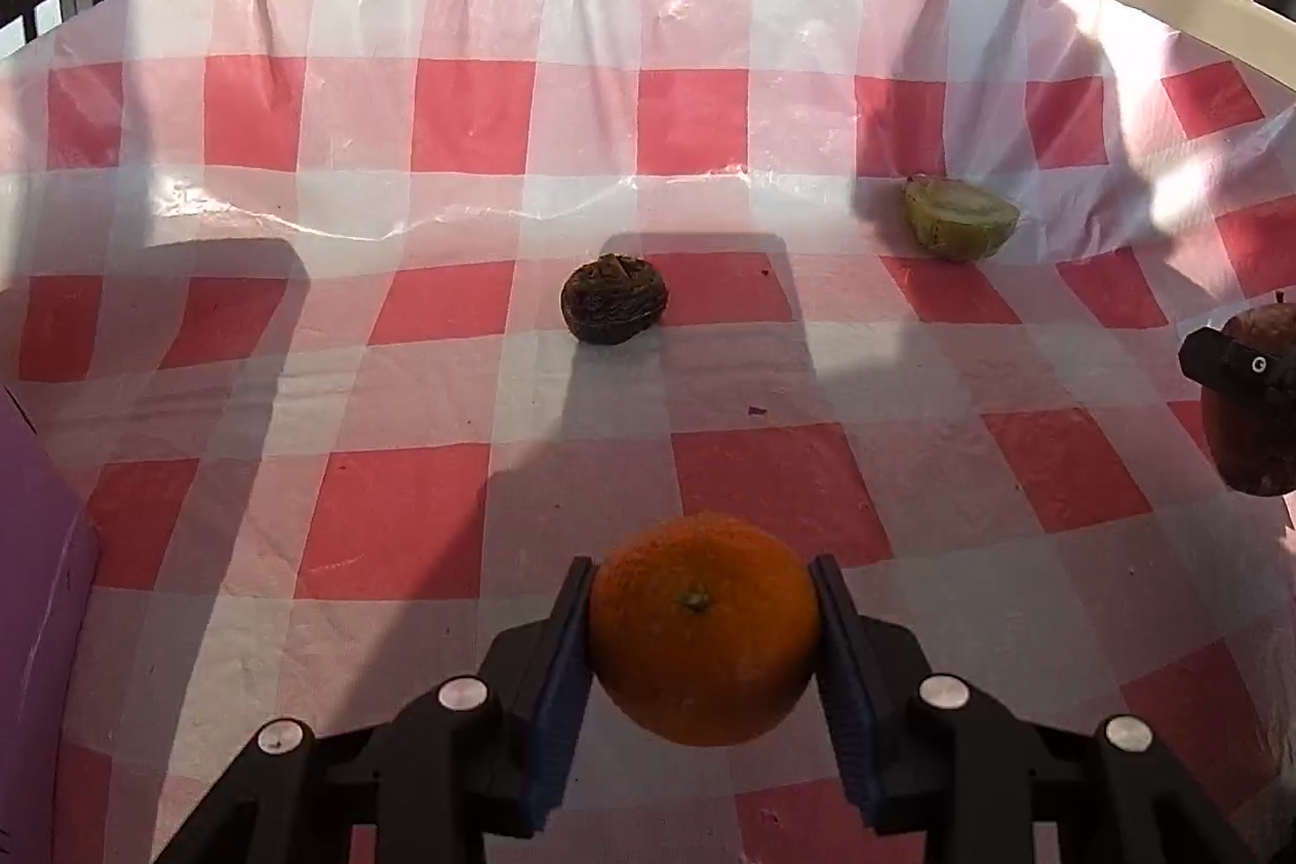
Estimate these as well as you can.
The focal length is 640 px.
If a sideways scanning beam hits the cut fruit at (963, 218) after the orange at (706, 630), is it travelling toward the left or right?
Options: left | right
right
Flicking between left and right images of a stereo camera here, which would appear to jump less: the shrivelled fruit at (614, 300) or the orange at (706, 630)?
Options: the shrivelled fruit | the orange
the shrivelled fruit
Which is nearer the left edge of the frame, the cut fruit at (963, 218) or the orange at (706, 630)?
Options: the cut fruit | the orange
the orange
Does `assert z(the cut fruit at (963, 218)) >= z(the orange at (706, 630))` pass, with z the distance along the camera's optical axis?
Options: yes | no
yes
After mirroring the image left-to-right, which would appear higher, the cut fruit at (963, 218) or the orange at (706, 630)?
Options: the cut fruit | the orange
the cut fruit
